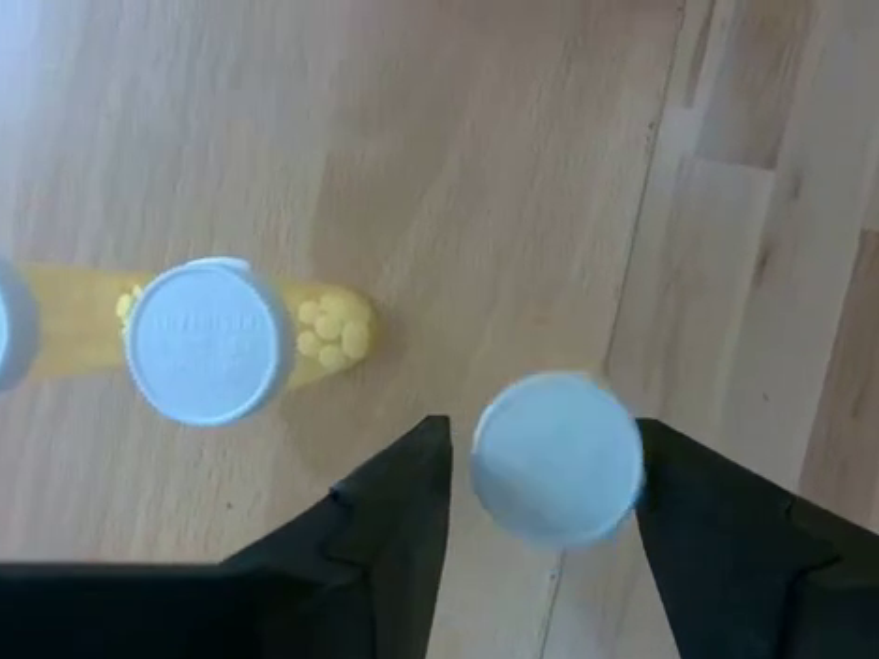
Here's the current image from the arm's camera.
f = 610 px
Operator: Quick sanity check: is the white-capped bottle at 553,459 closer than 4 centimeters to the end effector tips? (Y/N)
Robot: Y.
